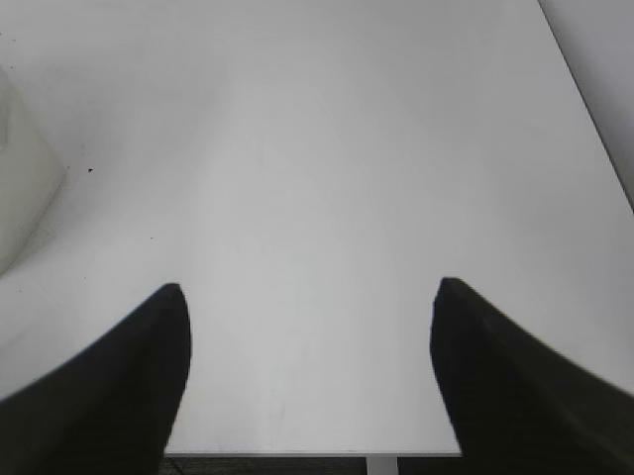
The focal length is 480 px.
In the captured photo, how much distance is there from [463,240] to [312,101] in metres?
0.20

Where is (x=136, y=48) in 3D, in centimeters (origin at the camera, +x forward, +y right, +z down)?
(49.8, -18.6, -17.4)

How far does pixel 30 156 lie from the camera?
0.36 m

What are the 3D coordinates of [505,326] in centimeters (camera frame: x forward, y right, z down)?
(9.5, 3.6, 2.1)

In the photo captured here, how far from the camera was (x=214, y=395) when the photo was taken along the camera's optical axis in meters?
0.32

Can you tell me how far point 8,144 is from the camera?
1.101ft

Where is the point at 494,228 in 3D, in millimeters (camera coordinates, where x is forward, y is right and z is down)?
(405, 146, 7)

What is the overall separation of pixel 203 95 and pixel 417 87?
21.2 centimetres

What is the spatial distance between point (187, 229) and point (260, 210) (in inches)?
2.33

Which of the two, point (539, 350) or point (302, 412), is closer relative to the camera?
point (539, 350)

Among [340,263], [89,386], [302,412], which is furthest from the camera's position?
[340,263]

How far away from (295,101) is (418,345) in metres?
0.26

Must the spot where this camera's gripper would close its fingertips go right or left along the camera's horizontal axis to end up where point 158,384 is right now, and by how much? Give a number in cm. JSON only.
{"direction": "left", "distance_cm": 3.1}

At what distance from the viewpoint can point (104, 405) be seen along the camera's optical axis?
0.244 ft

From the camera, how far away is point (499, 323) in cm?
9.5

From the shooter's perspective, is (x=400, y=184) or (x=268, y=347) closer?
(x=268, y=347)

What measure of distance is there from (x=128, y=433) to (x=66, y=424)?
0.066 ft

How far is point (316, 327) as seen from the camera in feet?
1.14

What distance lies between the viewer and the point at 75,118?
17.43 inches

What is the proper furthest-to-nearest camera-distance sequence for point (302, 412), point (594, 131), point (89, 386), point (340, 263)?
point (594, 131) > point (340, 263) > point (302, 412) > point (89, 386)

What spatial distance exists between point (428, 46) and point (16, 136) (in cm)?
40.1

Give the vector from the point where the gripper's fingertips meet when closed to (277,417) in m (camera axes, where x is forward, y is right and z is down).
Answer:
(0.193, -0.025, 0.102)

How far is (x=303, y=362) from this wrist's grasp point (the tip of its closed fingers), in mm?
226

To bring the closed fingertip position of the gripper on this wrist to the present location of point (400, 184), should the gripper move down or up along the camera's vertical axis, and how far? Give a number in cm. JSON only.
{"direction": "up", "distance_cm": 5.6}

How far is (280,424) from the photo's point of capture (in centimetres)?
31.2

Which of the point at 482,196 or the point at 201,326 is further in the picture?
the point at 482,196

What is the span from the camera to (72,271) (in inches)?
14.21
